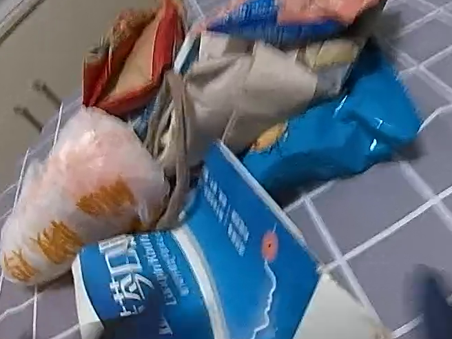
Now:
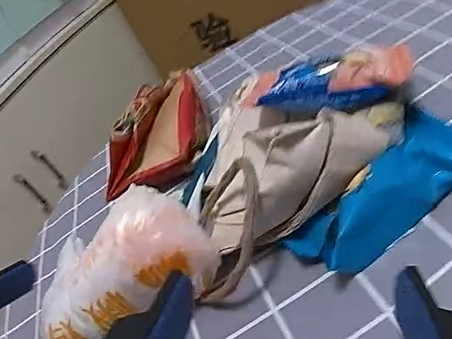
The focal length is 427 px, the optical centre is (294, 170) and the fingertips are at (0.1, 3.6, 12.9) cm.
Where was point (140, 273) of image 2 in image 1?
[81, 201]
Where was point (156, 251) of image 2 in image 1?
[95, 178]
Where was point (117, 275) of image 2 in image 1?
[60, 203]
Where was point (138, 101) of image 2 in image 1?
[117, 26]
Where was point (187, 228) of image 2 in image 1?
[129, 155]
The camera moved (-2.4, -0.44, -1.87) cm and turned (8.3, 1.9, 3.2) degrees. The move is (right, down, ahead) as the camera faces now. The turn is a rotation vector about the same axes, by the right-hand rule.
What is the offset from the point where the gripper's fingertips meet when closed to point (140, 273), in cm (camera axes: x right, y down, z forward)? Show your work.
Same point in image 1: (81, 201)
Lens distortion: too large to triangulate
Depth ≈ 16.8 cm
Right of the camera ≈ -6.5 cm
Down from the camera ≈ 4.4 cm
From the fingertips = (right, down, depth) - fingertips = (-6.5, 4.4, 16.8) - (0.1, 3.6, 12.9) = (-6.6, 0.8, 3.9) cm
Would the fingertips close on that exact spot? no
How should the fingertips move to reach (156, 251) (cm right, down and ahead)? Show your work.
Same point in image 1: (95, 178)
Lens distortion: too large to triangulate
Depth ≈ 16.9 cm
Right of the camera ≈ -5.8 cm
Down from the camera ≈ 3.4 cm
From the fingertips = (right, down, depth) - fingertips = (-5.8, 3.4, 16.9) - (0.1, 3.6, 12.9) = (-5.9, -0.2, 4.0) cm
Would the fingertips close on that exact spot? no
